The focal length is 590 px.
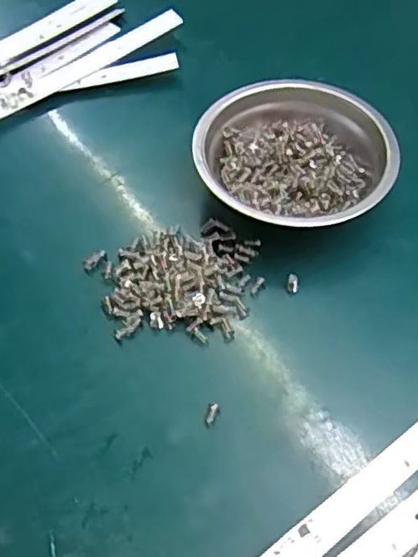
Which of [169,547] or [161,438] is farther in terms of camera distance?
[161,438]

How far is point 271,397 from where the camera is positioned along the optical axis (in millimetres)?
326

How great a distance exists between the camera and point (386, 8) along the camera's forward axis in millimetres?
1069

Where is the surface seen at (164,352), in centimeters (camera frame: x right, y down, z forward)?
(-2.6, 4.3, 34.5)

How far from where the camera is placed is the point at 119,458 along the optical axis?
0.310m

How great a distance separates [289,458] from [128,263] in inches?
6.00

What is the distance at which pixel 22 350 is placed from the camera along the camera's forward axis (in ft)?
1.139

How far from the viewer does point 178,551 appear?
0.281m

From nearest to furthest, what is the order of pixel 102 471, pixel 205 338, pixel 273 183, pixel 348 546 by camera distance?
pixel 348 546 < pixel 102 471 < pixel 205 338 < pixel 273 183

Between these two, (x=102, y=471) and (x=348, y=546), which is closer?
(x=348, y=546)

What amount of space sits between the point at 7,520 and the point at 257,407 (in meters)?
0.135

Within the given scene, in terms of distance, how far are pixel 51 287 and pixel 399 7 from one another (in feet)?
3.077

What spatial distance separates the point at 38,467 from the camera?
30.8 cm

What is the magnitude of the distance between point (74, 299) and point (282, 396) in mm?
138

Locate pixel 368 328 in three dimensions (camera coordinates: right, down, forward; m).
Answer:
(0.095, 0.030, 0.348)

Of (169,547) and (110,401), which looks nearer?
(169,547)

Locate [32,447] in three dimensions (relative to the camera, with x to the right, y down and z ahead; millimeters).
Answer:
(-91, 88, 314)

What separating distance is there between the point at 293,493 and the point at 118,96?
1.070 ft

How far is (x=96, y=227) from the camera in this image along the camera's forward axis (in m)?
0.391

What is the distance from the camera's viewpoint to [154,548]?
11.13 inches

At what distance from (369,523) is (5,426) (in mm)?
193

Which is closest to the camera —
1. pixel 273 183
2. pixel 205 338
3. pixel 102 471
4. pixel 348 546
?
pixel 348 546

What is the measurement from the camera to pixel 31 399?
329 mm
